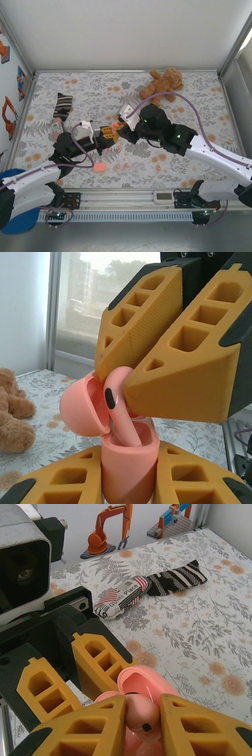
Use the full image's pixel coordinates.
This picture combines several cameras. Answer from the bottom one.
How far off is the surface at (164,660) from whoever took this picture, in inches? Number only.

16

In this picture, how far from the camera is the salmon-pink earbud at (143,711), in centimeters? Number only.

8

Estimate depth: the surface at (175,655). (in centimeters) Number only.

42

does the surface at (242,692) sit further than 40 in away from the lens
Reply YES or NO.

NO

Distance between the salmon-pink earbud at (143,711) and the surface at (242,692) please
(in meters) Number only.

0.36

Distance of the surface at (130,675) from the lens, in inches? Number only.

4

